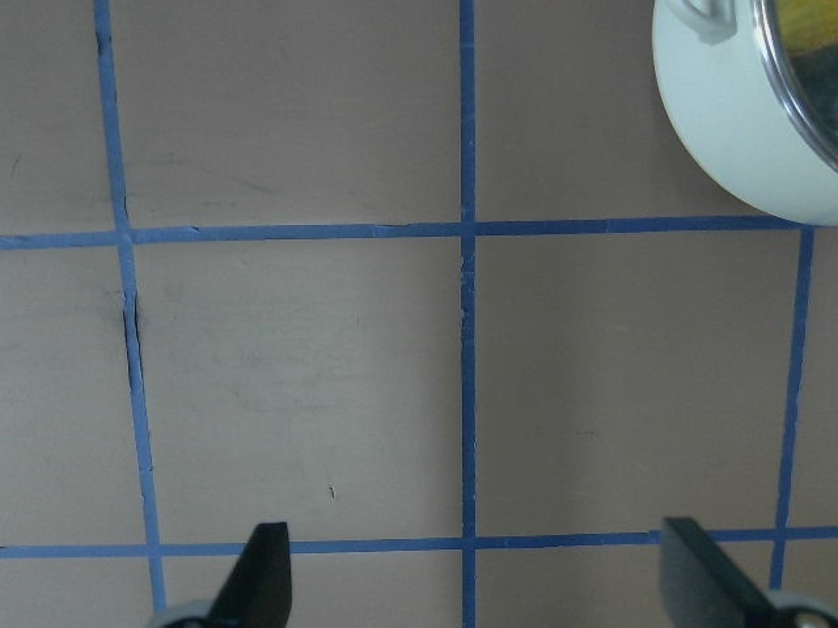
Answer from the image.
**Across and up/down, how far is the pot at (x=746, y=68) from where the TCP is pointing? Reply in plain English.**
0.14 m right and 0.16 m up should do it.

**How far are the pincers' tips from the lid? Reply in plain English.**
0.33 m, roughly.

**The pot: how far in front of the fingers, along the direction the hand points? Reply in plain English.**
Looks like 0.14 m.

